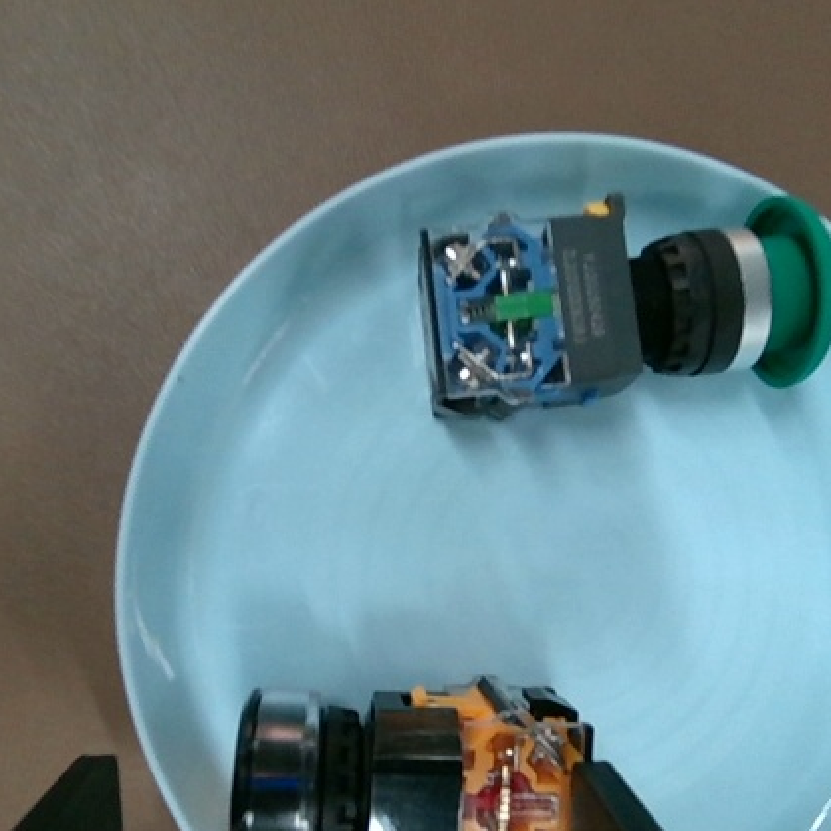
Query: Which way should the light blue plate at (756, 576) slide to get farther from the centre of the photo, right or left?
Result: Right.
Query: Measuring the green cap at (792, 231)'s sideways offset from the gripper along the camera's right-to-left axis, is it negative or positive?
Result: Negative.
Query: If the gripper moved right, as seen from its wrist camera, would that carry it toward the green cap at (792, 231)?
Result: Yes.
